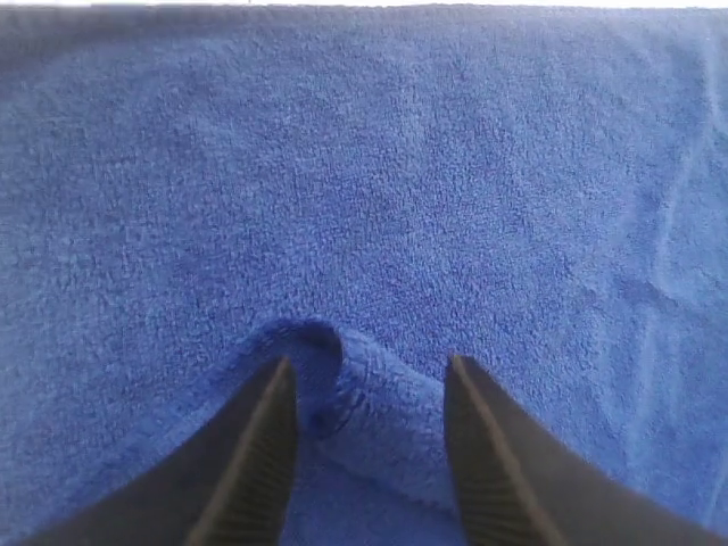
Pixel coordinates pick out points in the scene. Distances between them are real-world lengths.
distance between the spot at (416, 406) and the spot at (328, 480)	30 millimeters
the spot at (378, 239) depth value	170 millimeters
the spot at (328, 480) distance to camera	144 millimeters
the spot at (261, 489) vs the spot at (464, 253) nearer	The spot at (261, 489)
